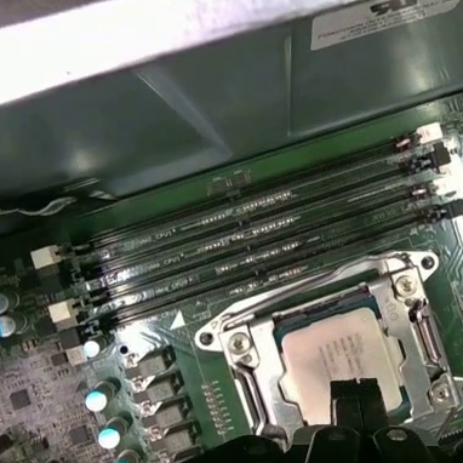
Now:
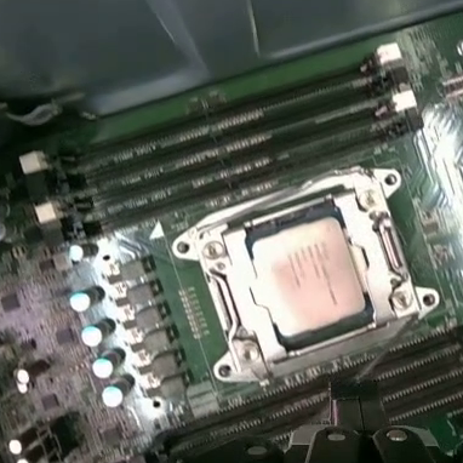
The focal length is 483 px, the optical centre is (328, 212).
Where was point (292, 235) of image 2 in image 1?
[324, 327]
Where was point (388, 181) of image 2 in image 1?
[425, 264]
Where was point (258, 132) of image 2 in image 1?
[286, 214]
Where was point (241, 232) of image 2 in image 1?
[269, 323]
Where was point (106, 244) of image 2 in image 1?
[123, 335]
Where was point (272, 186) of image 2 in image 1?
[301, 270]
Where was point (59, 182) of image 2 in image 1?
[74, 276]
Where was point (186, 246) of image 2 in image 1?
[209, 337]
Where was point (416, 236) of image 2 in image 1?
[454, 322]
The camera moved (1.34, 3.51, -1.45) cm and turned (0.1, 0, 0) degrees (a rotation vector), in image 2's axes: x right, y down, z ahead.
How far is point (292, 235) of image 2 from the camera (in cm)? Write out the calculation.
Same point in image 1: (324, 327)
Lens distortion: small
Without the rotation = (324, 327) rotated by (-0.1, 0, 0) degrees = (324, 328)
Parallax in y = 328 - 235 = 93 px
Pixels from centre = 328 - 212 = 116 px
Depth = (focal length · move down - pixels from centre · move ahead) / parallax = (483 · 3.51 - 116 · (-1.45)) / 93 = (1695.33 - (-168.2)) / 93 = 1863.53 / 93 = 20.0 cm
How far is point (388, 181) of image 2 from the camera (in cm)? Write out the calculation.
Same point in image 1: (425, 264)
Lens distortion: small
Without the rotation = (425, 264) rotated by (-0.1, 0, 0) degrees = (425, 265)
Parallax in y = 265 - 181 = 84 px
Pixels from centre = 265 - 212 = 53 px
Depth = (focal length · move down - pixels from centre · move ahead) / parallax = (483 · 3.51 - 53 · (-1.45)) / 84 = (1695.33 - (-76.85)) / 84 = 1772.18 / 84 = 21.1 cm
